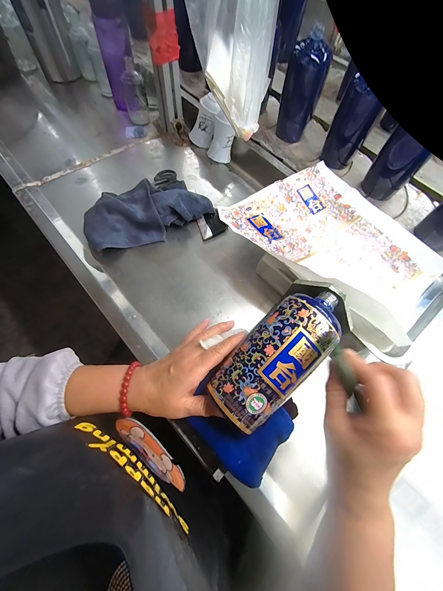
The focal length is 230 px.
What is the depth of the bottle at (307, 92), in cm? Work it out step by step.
Edges: (321, 29), (283, 141)
True size ≈ 26.6 cm
Size in pixels = sqrt((321 - 283)^2 + (141 - 29)^2) = 118 px
Distance = focal length * true size / size in pixels = 230 * 26.6 / 118 = 51.8 cm
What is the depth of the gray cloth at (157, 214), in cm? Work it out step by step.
Edges: (85, 238), (207, 198)
True size ≈ 25.3 cm
Size in pixels = sqrt((207 - 85)^2 + (238 - 198)^2) = 128 px
Distance = focal length * true size / size in pixels = 230 * 25.3 / 128 = 45.5 cm
